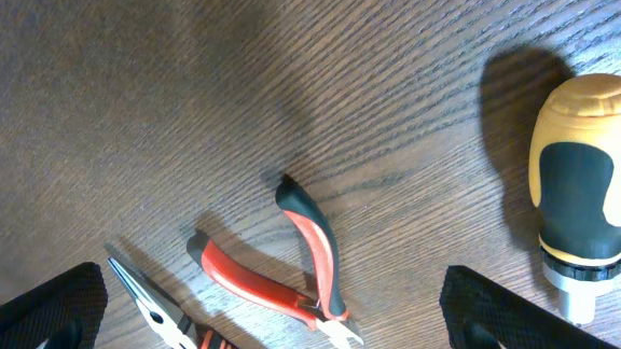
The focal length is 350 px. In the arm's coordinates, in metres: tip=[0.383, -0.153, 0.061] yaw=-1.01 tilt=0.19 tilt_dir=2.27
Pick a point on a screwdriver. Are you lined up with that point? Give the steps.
Screwdriver: at (576, 135)
Where the gripper would land: (303, 165)
Offset right in the image ≈ 0.085 m
Offset up in the image ≈ 0.033 m
Image right, in the arm's axes = (cos(yaw), sin(yaw)) = (cos(-1.01), sin(-1.01)) = (0.532, -0.847)
Image up, in the arm's axes = (-sin(yaw), cos(yaw)) = (0.847, 0.532)
Move = offset right * image right + offset up * image up = 0.085 * (0.532, -0.847) + 0.033 * (0.847, 0.532) = (0.073, -0.054) m
New position = tip + move = (0.383, -0.153) + (0.073, -0.054) = (0.456, -0.207) m
Distance to move = sqrt(0.073^2 + (-0.054)^2) = 0.091 m
Lined up (within 0.02 m)? 0.091 >= 0.02, so no
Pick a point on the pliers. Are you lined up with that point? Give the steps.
Pliers: at (322, 315)
Where the gripper would land: (303, 165)
Offset right in the image ≈ 0.015 m
Offset up in the image ≈ -0.084 m
Image right, in the arm's axes = (cos(yaw), sin(yaw)) = (cos(-1.01), sin(-1.01)) = (0.532, -0.847)
Image up, in the arm's axes = (-sin(yaw), cos(yaw)) = (0.847, 0.532)
Move = offset right * image right + offset up * image up = 0.015 * (0.532, -0.847) + (-0.084) * (0.847, 0.532) = (-0.063, -0.057) m
New position = tip + move = (0.383, -0.153) + (-0.063, -0.057) = (0.320, -0.210) m
Distance to move = sqrt((-0.063)^2 + (-0.057)^2) = 0.085 m
Lined up (within 0.02 m)? 0.085 >= 0.02, so no
